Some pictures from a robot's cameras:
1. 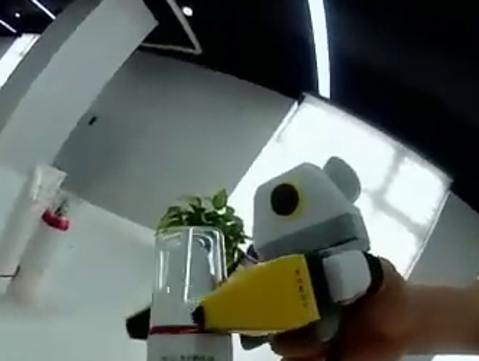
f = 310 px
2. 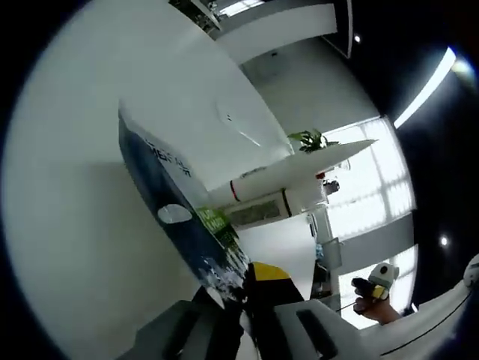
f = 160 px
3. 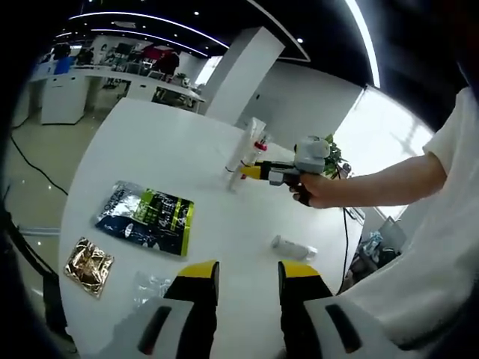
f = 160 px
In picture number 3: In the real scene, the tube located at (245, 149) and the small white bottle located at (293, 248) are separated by 0.26 m, point to point.
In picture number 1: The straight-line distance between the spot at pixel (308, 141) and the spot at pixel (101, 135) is 2.28 m.
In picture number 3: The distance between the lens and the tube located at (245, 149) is 0.39 m.
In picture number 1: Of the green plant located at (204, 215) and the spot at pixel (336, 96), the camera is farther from the spot at pixel (336, 96).
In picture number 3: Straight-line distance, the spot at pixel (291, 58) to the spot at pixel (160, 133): 3.73 m.
